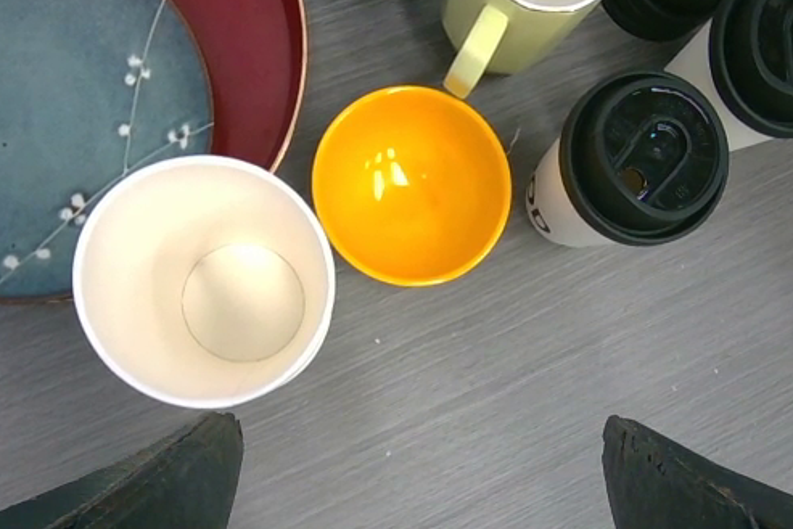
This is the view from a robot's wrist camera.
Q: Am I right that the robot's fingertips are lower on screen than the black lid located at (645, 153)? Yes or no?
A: yes
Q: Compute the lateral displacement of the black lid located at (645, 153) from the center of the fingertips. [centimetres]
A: right 10.9
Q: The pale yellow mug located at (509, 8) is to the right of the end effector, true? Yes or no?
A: yes
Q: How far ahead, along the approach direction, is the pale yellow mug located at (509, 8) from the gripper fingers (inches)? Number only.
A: 9.7
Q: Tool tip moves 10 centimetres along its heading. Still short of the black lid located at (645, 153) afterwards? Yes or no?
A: yes
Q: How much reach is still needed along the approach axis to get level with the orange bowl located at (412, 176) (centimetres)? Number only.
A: 24.9
